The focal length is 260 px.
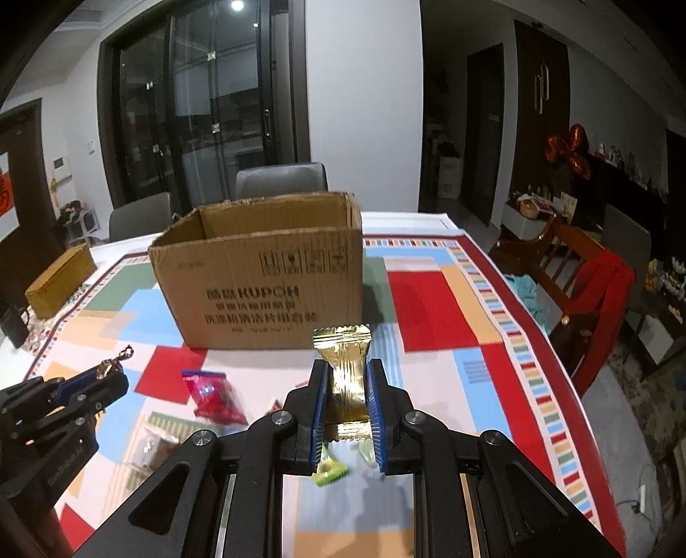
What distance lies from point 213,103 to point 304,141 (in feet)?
2.19

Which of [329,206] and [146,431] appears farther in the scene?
[329,206]

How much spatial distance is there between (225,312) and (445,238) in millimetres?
492

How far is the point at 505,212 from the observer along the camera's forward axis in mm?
2083

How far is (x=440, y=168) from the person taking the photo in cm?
302.8

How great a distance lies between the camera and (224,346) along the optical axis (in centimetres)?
30.6

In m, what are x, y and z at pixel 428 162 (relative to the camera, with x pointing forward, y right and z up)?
(3.140, 1.103, 1.794)

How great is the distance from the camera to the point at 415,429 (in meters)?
0.07

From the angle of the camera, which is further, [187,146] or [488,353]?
[187,146]

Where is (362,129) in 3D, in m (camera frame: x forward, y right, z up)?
(1.173, 0.078, 0.855)

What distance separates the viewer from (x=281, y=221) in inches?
14.24

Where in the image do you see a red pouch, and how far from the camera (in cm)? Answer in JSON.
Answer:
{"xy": [212, 395], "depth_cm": 22.4}

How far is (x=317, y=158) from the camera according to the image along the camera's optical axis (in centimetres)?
126.9

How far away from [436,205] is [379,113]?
7.113 feet

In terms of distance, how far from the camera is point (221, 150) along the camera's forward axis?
1315mm

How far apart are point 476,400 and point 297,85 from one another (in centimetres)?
148.4

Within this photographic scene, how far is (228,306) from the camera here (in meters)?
0.27
